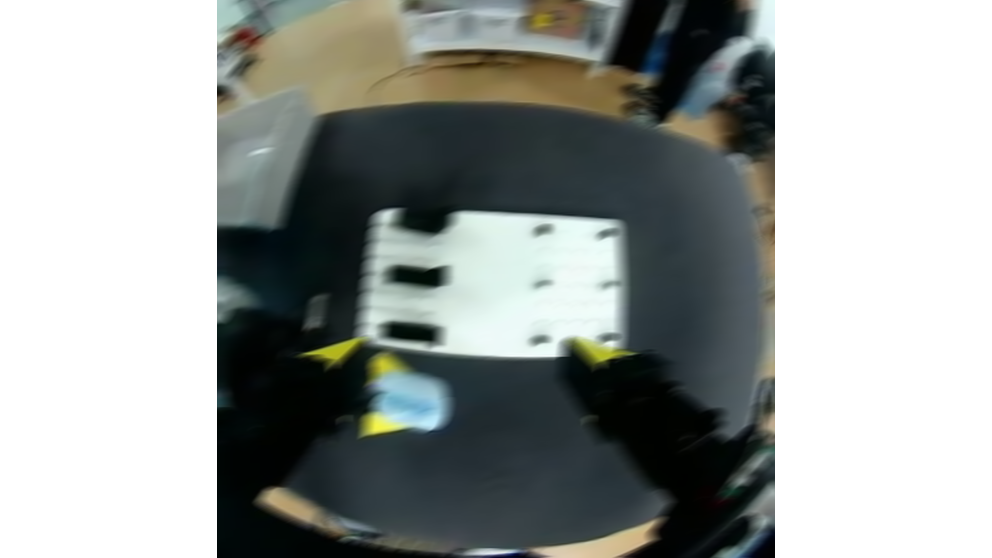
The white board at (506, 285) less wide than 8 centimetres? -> nope
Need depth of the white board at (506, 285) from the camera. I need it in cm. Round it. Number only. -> 28
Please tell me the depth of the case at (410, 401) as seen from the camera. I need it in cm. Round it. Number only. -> 15
